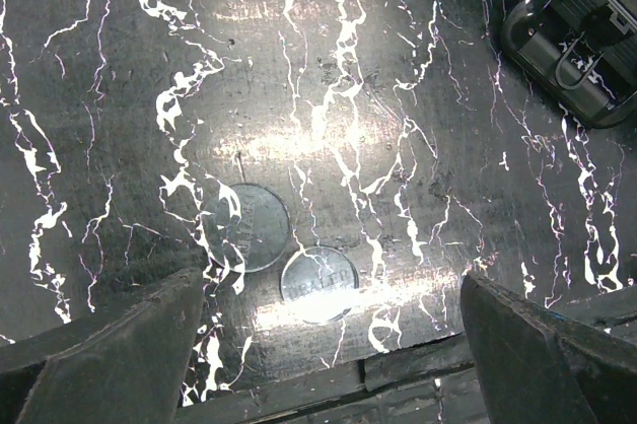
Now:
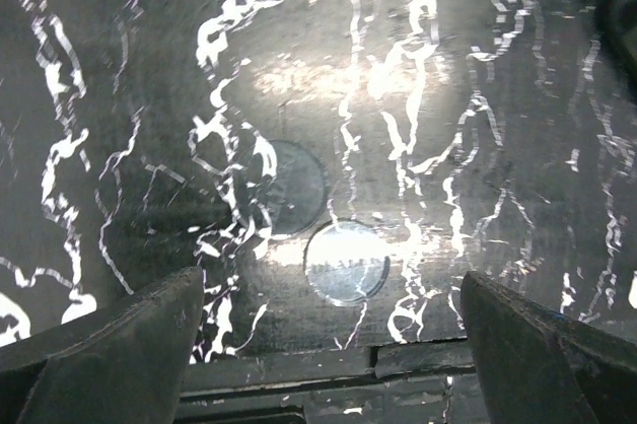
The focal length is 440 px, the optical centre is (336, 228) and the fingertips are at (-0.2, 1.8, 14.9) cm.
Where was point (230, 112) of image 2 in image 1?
[192, 166]
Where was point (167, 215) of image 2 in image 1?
[148, 267]
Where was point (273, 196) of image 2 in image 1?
[242, 234]
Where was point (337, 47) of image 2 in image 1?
[278, 97]
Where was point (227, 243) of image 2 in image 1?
[207, 284]
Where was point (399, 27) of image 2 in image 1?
[328, 73]
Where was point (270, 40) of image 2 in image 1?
[219, 100]
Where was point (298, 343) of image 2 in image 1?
[288, 368]
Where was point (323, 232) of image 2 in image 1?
[292, 260]
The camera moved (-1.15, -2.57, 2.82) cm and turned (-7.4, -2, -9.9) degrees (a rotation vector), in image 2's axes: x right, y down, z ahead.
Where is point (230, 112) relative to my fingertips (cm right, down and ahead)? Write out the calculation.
In image 1: (192, 166)
Lens distortion: small
Corrected for the turn = (192, 166) rotated by (7.4, 2, 9.9) degrees = (223, 85)
Parallax in y = 85 - 112 = -27 px
Pixels from centre = 85 - 228 = -143 px
Depth = (focal length × move down - pixels from centre × move ahead) / parallax = (440 × (-2.57) - (-143) × 2.82) / (-27) = (-1130.8 - (-403.26)) / (-27) = -727.54 / (-27) = 26.9 cm
Right of the camera = (x - centre x) × depth / focal length = (230 - 336) × 26.9 / 440 = -6.5 cm
Down from the camera = (y - centre y) × depth / focal length = (112 - 228) × 26.9 / 440 = -7.1 cm
From the fingertips = (right, down, depth) - fingertips = (-6.5, -7.1, 26.9) - (-0.2, 1.8, 14.9) = (-6.3, -8.9, 12.0) cm
Between the fingers? no
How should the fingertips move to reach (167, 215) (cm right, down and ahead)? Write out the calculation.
In image 1: (148, 267)
Lens distortion: small
Corrected for the turn = (148, 267) rotated by (7.4, 2, 9.9) degrees = (167, 179)
Parallax in y = 179 - 215 = -36 px
Pixels from centre = 179 - 228 = -49 px
Depth = (focal length × move down - pixels from centre × move ahead) / parallax = (440 × (-2.57) - (-49) × 2.82) / (-36) = (-1130.8 - (-138.18)) / (-36) = -992.62 / (-36) = 27.6 cm
Right of the camera = (x - centre x) × depth / focal length = (167 - 336) × 27.6 / 440 = -10.6 cm
Down from the camera = (y - centre y) × depth / focal length = (215 - 228) × 27.6 / 440 = -0.8 cm
From the fingertips = (right, down, depth) - fingertips = (-10.6, -0.8, 27.6) - (-0.2, 1.8, 14.9) = (-10.4, -2.6, 12.7) cm
Between the fingers? no
